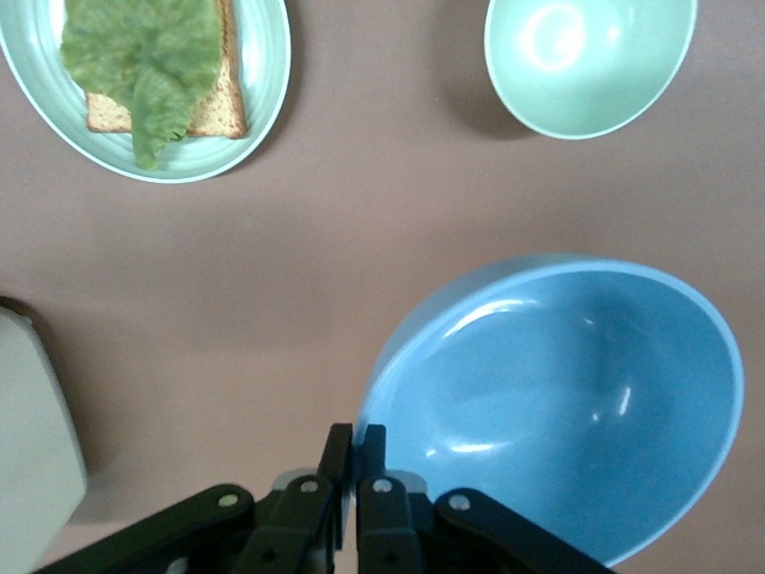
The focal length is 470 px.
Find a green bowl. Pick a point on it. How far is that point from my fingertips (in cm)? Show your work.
Where the fingertips would meet: pixel (357, 467), depth ≈ 16.4 cm
Green bowl: pixel (577, 66), depth ≈ 34.5 cm
Forward = object depth - fingertip depth = 34.5 - 16.4 = 18.1 cm
Right of the fingertips ≈ 15.4 cm
Down from the fingertips ≈ -23.1 cm
Straight-line distance = √(forward² + right² + down²) = √(18.1² + 15.4² + (-23.1)²) = 33.1 cm
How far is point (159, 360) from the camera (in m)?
0.452
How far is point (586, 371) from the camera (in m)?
0.195
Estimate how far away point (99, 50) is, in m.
0.318
